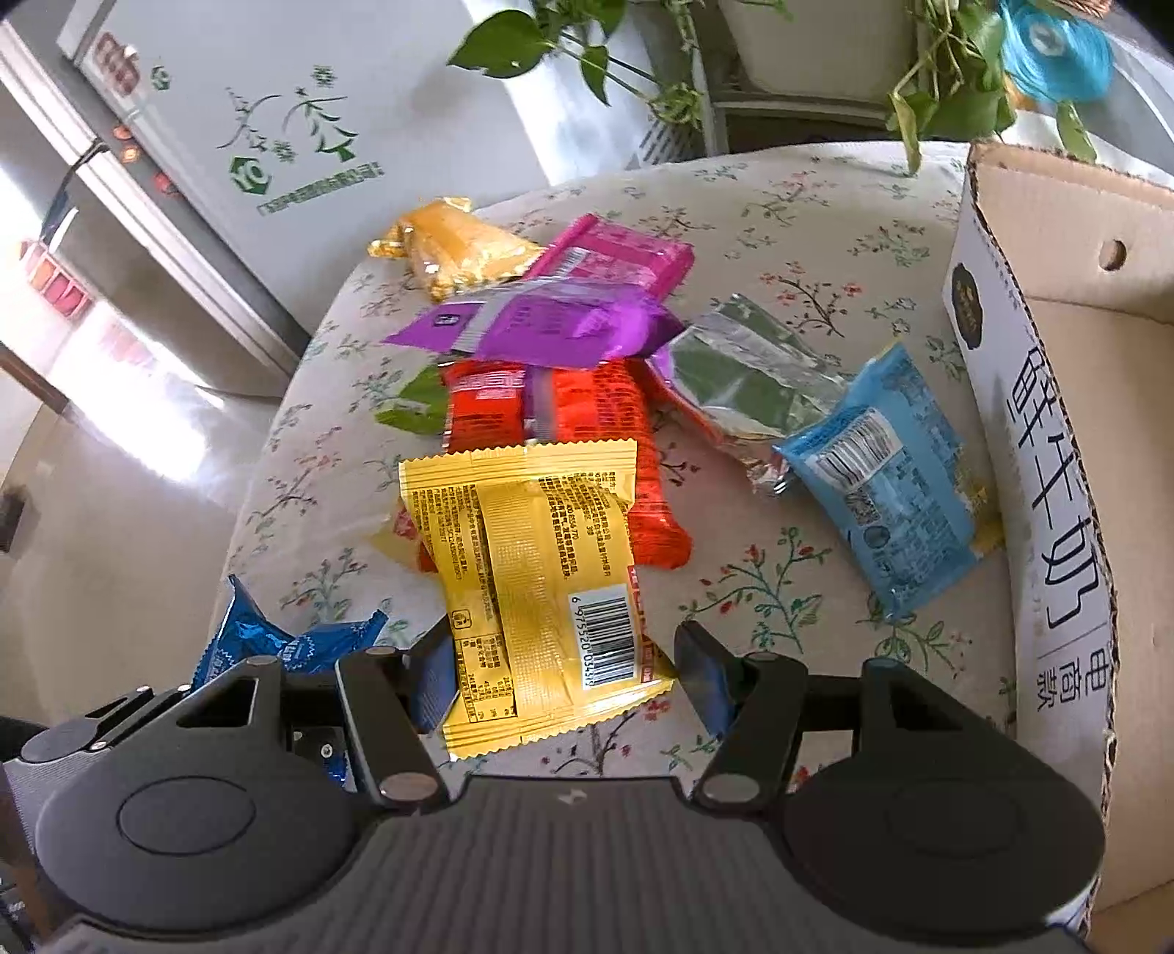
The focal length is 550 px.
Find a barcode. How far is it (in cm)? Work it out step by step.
Position in the image: (601, 614)
Opposite edges: (598, 589), (613, 681)
Size in pixels = sqrt((613 - 598)^2 + (681 - 589)^2) = 93 px
True size: about 2.3 cm
Distance = focal length * true size / size in pixels = 550 * 2.3 / 93 = 13.6 cm
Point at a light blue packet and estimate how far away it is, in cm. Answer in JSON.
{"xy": [886, 468], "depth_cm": 15.2}
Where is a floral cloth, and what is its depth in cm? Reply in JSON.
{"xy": [837, 243], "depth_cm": 25.4}
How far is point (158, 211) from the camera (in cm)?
50.0
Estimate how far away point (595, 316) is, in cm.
18.3
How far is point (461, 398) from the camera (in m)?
0.204
